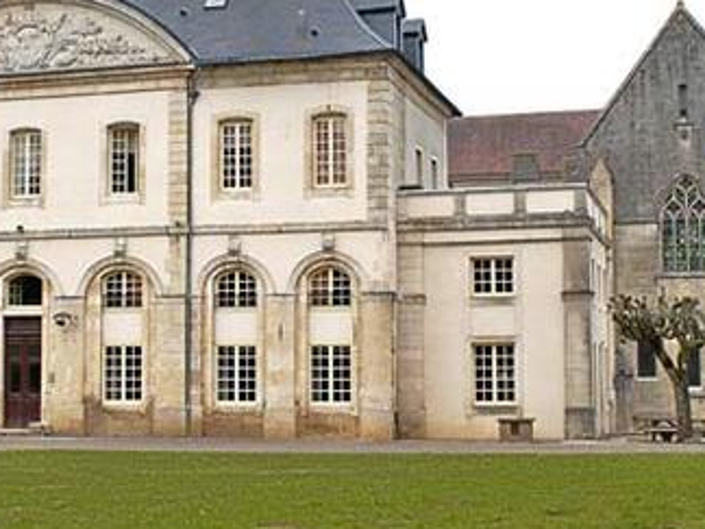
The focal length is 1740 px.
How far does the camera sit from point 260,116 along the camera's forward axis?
42.2 meters

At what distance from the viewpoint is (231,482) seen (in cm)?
2217

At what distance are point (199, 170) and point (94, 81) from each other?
11.6 feet

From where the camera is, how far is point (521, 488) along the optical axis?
20469 mm

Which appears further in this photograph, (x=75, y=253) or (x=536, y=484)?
(x=75, y=253)

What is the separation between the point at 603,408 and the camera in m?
43.5

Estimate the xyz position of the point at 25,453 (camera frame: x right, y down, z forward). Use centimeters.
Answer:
(-591, 342, 3110)

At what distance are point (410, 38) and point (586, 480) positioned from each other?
2546 cm

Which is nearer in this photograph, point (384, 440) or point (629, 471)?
point (629, 471)

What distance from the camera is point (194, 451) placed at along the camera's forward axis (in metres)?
32.3

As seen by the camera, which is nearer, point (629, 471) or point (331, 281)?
point (629, 471)

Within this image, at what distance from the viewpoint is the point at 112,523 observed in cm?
1604

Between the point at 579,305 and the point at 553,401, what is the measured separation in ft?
7.64

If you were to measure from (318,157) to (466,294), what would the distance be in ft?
15.9

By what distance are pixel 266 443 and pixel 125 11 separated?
1157 cm

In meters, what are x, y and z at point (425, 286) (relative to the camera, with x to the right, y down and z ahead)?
(1.74, 0.52, 42.08)

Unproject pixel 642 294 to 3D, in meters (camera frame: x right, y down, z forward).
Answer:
(9.40, 0.98, 57.38)

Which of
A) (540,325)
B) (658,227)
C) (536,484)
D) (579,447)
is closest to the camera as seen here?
(536,484)

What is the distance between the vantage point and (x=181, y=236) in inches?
1668

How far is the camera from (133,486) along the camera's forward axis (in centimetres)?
2145

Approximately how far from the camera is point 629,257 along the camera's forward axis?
57848 millimetres

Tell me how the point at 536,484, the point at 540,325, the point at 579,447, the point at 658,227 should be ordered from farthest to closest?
the point at 658,227, the point at 540,325, the point at 579,447, the point at 536,484

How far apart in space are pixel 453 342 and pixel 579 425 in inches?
142
